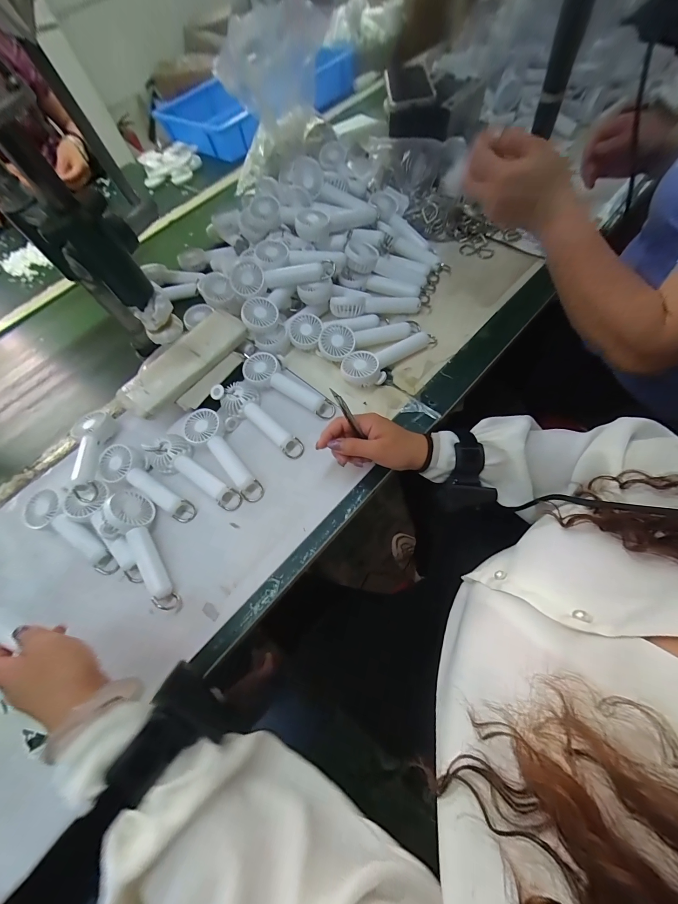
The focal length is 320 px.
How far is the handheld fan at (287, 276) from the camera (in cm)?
51.8
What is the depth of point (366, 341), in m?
0.491
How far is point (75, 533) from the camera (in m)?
0.422
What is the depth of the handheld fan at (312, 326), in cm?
52.0
